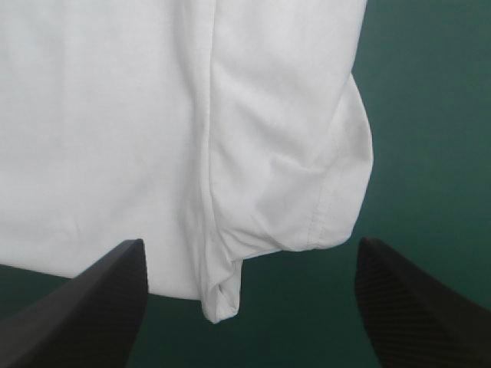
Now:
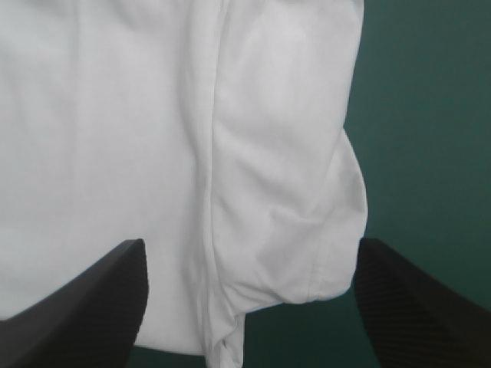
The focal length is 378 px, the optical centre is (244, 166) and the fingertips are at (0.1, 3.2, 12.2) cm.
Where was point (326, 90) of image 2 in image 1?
[335, 29]
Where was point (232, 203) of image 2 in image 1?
[232, 150]
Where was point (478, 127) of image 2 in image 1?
out of view
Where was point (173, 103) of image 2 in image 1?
[168, 41]
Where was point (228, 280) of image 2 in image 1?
[225, 227]
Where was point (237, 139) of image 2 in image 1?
[237, 82]
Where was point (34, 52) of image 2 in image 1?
out of view
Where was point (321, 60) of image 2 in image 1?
out of view
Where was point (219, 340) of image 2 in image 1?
[216, 284]
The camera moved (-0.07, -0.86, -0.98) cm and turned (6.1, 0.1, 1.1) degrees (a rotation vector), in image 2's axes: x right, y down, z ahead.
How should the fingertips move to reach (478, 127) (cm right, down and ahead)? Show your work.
Same point in image 1: out of view, so can't triangulate
Depth by eye ≈ 22.9 cm
Right of the camera ≈ 14.0 cm
Down from the camera ≈ -2.3 cm
Offset = (right, down, depth) - fingertips = (14.0, -2.3, 22.9) - (0.1, 3.2, 12.2) = (13.9, -5.5, 10.7) cm
Between the fingers? no
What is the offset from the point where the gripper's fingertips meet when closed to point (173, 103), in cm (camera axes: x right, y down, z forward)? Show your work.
Same point in image 1: (168, 41)
Lens distortion: small
Corrected for the turn = (168, 41) rotated by (-6.1, -0.1, -1.1) degrees = (168, 86)
Disparity in y = 86 - 103 = -17 px
Pixels from centre = 86 - 166 = -80 px
Depth = (focal length × move down - pixels from centre × move ahead) / disparity = (378 × (-0.86) - (-80) × (-0.98)) / (-17) = (-325.08 - 78.4) / (-17) = -403.48 / (-17) = 23.7 cm
Right of the camera = (x - centre x) × depth / focal length = (173 - 244) × 23.7 / 378 = -4.5 cm
Down from the camera = (y - centre y) × depth / focal length = (103 - 166) × 23.7 / 378 = -3.9 cm
Offset = (right, down, depth) - fingertips = (-4.5, -3.9, 23.7) - (0.1, 3.2, 12.2) = (-4.6, -7.1, 11.5) cm
Between the fingers? no
